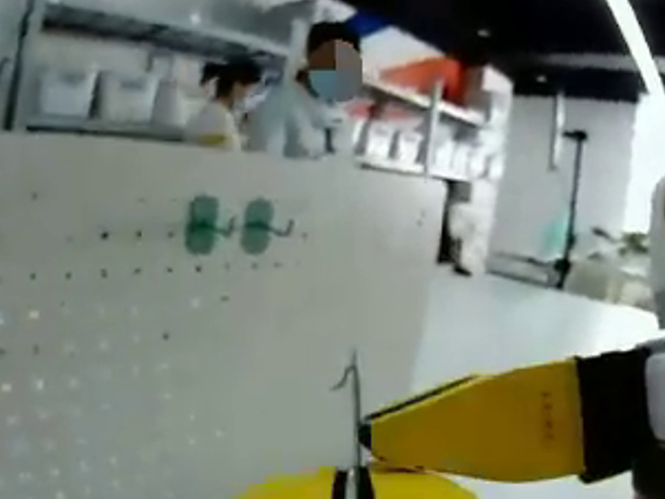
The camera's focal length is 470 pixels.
Tell me the distance from the viewpoint to the white pegboard near (27, 347). Answer: Around 0.26m
Tell me the distance from the viewpoint to the point at (423, 23). Answer: Around 3.94m
Tell me the distance from the viewpoint to the point at (303, 98). Answer: Around 1.65m
Tell me the distance from the viewpoint to the point at (104, 40). Answer: Around 2.29m
Tell me the distance from the viewpoint to the point at (646, 316). Answer: Around 1.50m
